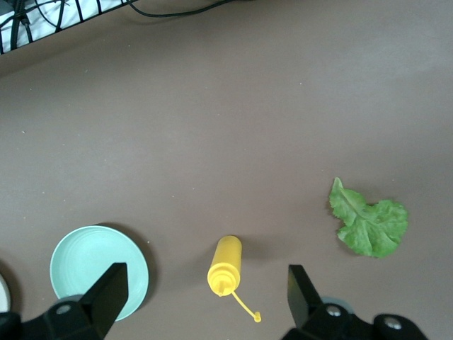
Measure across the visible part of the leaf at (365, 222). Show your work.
Real size: about 13.6 cm
Endpoints: (333, 209), (401, 237)
Size in pixels = sqrt((401 - 333)^2 + (237 - 209)^2) = 74 px
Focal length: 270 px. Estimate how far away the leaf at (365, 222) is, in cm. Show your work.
Depth = focal length * real size / size in pixels = 270 * 13.6 / 74 = 49.6 cm
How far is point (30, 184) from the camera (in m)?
0.551
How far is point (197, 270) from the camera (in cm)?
54.1
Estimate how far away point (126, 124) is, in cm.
52.5
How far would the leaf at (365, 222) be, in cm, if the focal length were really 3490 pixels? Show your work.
Depth = focal length * real size / size in pixels = 3490 * 13.6 / 74 = 641.4 cm
